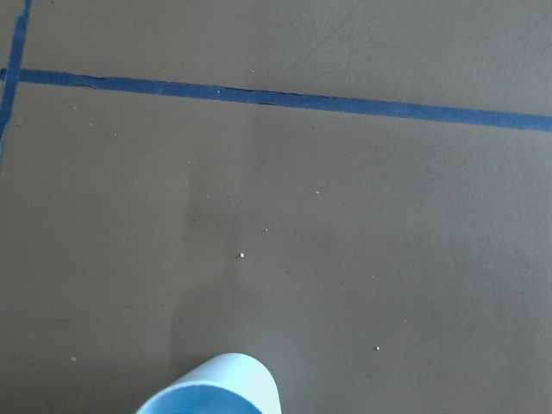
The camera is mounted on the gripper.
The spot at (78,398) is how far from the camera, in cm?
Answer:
26.9 cm.
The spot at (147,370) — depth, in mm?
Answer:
Somewhere near 268 mm.
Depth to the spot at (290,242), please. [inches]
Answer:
It's roughly 10.6 in from the lens.
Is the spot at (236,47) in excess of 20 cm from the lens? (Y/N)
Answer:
Y
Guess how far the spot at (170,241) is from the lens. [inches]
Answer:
The depth is 10.8 in.
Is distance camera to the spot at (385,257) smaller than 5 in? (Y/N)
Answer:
N
